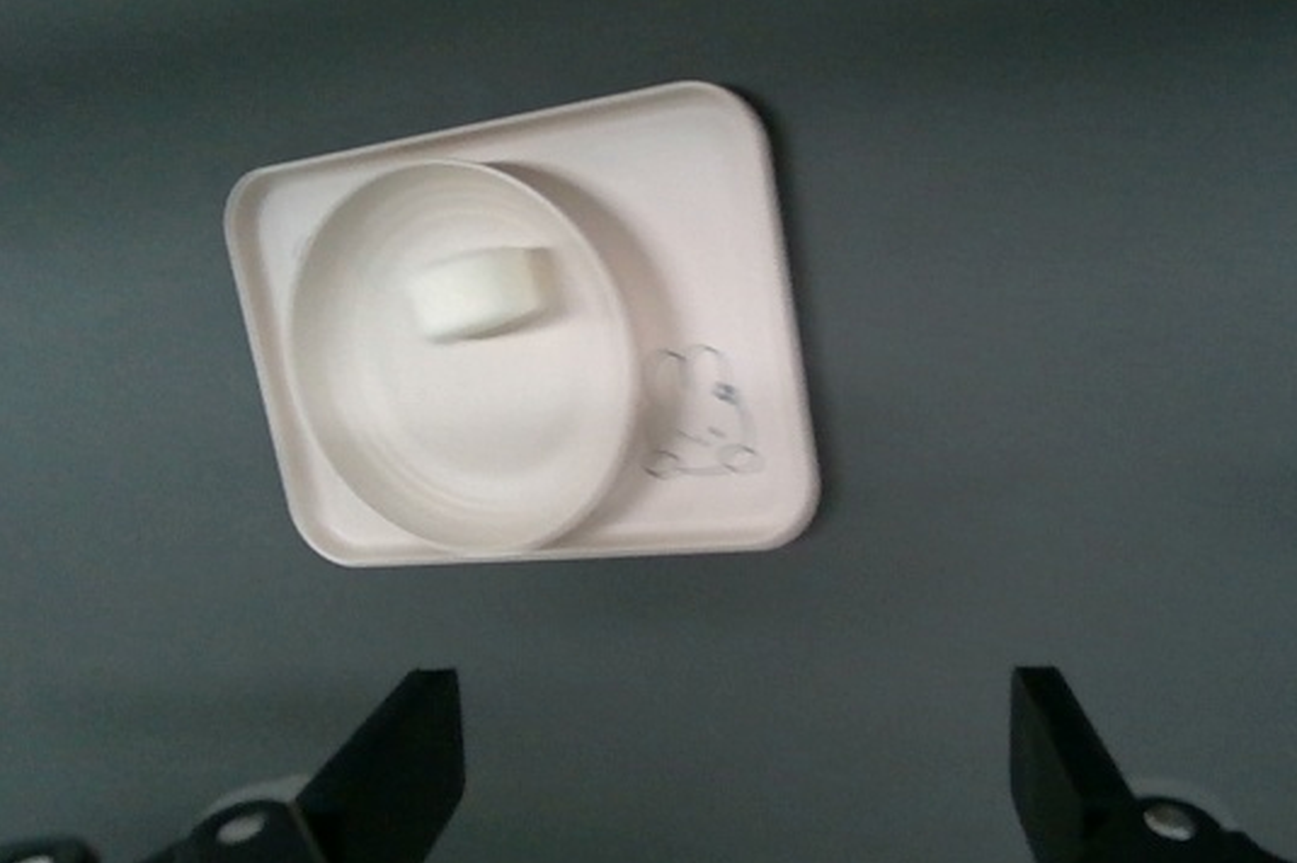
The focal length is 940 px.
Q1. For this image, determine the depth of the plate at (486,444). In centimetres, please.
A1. approx. 48.6 centimetres

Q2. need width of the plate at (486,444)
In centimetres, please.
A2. approx. 19.5 centimetres

